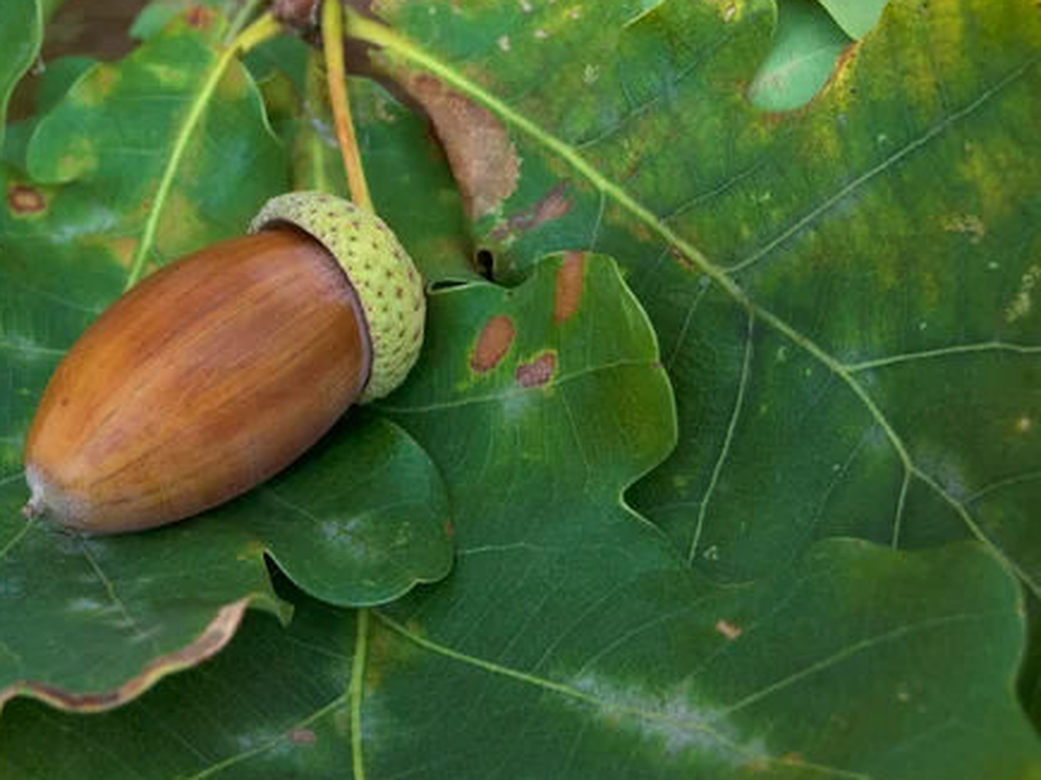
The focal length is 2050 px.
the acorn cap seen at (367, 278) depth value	137 mm.
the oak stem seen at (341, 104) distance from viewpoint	152 mm.
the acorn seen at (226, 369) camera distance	131 mm.
